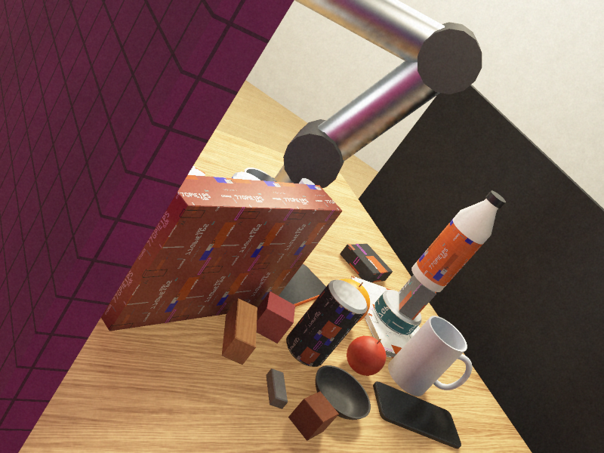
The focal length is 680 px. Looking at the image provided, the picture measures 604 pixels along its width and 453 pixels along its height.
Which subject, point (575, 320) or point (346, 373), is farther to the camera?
point (575, 320)

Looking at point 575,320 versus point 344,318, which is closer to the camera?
point 344,318

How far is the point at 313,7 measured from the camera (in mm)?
1147

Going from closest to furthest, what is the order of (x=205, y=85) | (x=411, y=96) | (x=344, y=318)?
1. (x=205, y=85)
2. (x=344, y=318)
3. (x=411, y=96)

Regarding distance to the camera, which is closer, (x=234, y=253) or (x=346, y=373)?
(x=234, y=253)

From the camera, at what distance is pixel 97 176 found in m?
0.234

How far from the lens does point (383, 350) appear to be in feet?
3.391

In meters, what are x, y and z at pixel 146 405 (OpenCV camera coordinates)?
(-0.174, 0.200, 0.757)

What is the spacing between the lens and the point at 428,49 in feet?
3.632

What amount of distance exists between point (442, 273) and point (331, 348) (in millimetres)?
274

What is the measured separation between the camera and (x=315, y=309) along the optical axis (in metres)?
0.962

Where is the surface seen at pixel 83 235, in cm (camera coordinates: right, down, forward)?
(-7.5, 0.3, 23.2)

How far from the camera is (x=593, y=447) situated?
1199mm

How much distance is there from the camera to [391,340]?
1.164 metres

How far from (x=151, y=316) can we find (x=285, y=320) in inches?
8.07

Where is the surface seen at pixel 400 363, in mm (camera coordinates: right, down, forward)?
(158, 220, 1087)

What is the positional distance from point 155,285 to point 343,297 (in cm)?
27.2

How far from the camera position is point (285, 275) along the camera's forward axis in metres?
1.003

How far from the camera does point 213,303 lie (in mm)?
925

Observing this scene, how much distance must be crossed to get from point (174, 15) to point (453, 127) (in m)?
1.456

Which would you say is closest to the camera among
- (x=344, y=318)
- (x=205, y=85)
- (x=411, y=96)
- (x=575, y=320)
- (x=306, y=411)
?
(x=205, y=85)

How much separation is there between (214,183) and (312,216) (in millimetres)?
170

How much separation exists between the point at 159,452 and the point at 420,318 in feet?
2.021
